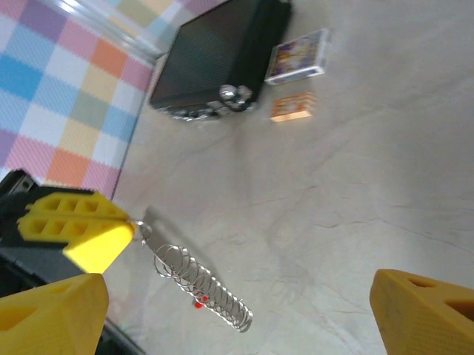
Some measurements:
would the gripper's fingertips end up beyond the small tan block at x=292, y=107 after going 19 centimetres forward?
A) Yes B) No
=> B) No
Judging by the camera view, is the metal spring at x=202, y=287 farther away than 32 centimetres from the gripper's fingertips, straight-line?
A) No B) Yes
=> A) No
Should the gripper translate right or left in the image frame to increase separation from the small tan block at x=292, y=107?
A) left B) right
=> A) left
